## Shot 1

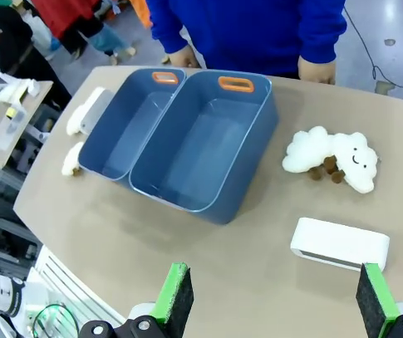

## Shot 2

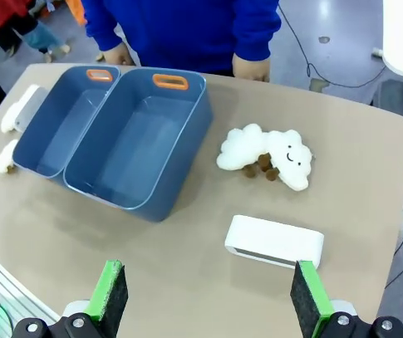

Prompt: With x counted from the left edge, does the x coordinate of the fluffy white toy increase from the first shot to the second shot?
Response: No

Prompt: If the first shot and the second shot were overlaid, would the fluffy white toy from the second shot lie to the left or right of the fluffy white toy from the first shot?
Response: Left

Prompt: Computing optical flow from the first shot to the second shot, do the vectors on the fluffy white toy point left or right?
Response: Left

